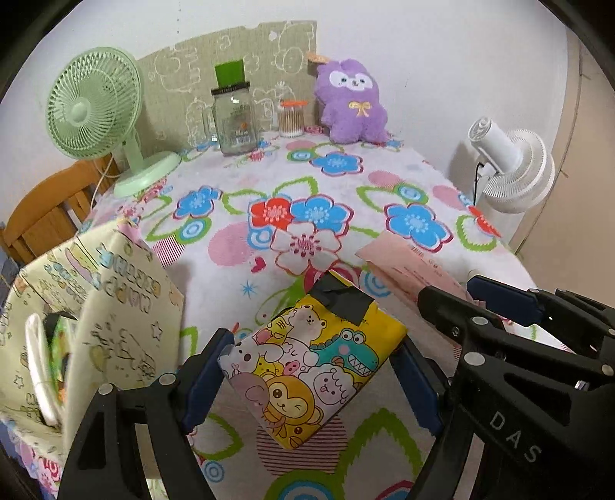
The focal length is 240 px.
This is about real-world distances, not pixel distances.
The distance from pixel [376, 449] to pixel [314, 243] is 7 in.
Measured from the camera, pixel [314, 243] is 9 in away.
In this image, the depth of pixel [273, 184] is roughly 12 in.
